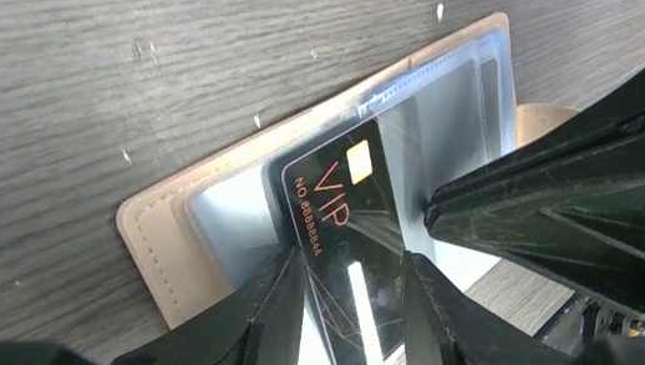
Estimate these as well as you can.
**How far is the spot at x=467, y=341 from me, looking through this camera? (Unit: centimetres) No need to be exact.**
8

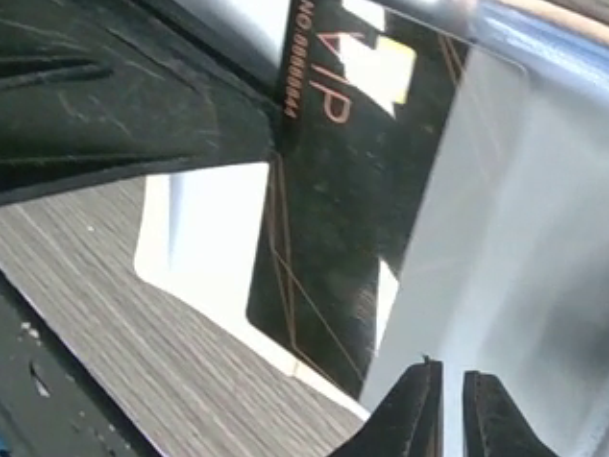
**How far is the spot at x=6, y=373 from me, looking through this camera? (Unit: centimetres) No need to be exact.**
33

